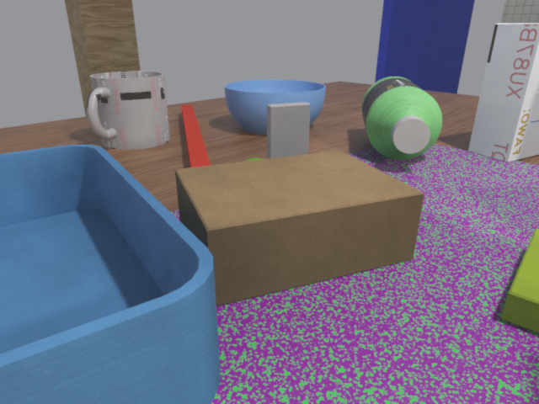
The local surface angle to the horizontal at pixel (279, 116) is 90 deg.
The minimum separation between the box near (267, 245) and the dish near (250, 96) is 189 mm.
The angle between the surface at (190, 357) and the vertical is 0 deg.
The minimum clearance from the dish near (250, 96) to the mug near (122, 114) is 73 mm.
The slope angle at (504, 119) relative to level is 90 deg.
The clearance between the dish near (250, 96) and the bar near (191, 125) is 41 mm.
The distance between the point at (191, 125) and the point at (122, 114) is 81 mm.
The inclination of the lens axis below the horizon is 24 deg.
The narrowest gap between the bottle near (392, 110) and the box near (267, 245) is 87 mm.
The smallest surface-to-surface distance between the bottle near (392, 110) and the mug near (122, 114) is 216 mm.
